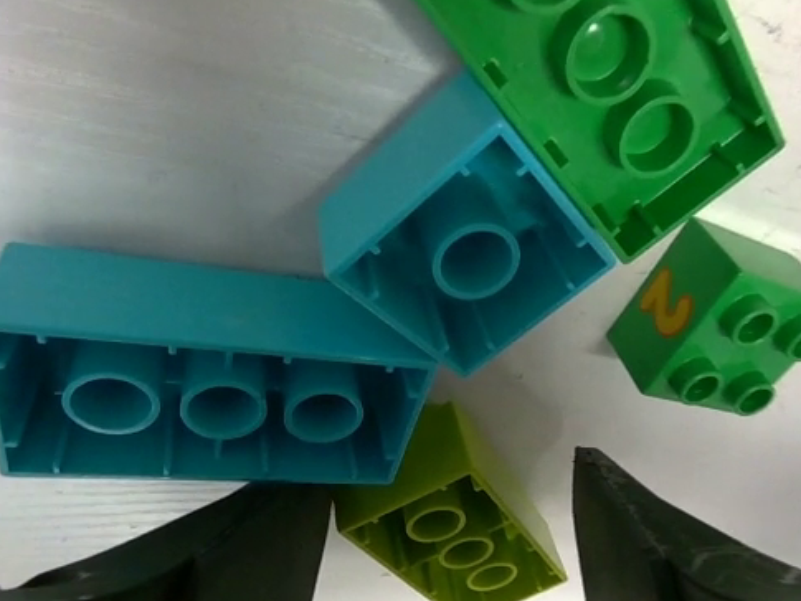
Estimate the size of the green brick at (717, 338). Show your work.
Real span ~ 3.8 cm
Endpoints: (674, 398), (781, 251)
Apparent span = sqrt((781 - 674)**2 + (398 - 251)**2) = 182 px
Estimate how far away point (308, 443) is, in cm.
11.9
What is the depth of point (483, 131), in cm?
8.0
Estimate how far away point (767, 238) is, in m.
0.135
